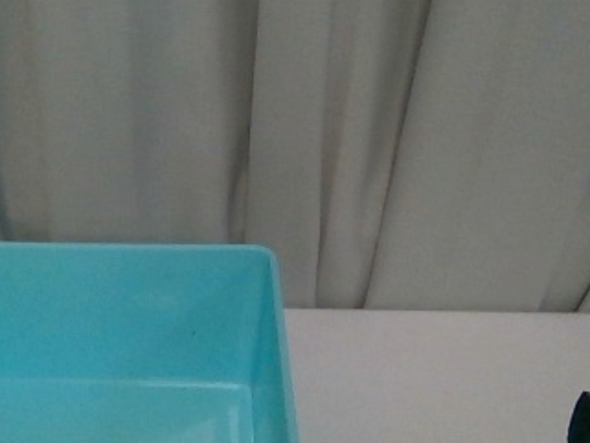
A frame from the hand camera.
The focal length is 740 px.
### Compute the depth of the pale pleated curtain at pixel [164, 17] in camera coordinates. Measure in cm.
approximately 42.2 cm

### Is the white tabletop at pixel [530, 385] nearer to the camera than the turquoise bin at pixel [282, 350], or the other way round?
the turquoise bin

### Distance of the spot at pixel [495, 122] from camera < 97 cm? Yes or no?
yes

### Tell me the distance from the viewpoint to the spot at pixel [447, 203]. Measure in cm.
approximately 50.5 cm

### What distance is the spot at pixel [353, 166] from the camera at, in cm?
approximately 49.2 cm

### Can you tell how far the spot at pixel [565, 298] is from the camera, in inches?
approximately 22.9 in

